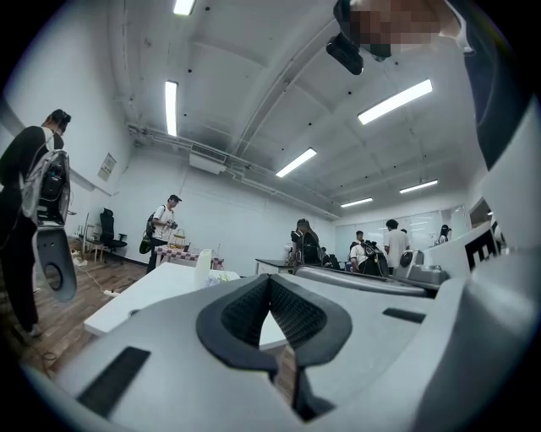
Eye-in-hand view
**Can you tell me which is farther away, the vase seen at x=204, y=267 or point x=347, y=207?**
Point x=347, y=207, I'd say.

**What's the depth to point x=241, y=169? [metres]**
3.400 metres from the camera.

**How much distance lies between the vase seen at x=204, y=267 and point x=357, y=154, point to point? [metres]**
Close to 4.193 metres.

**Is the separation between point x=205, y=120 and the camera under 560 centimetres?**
yes

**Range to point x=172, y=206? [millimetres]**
The depth is 2211 millimetres.

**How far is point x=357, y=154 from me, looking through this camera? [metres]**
I'd say 3.004 metres.

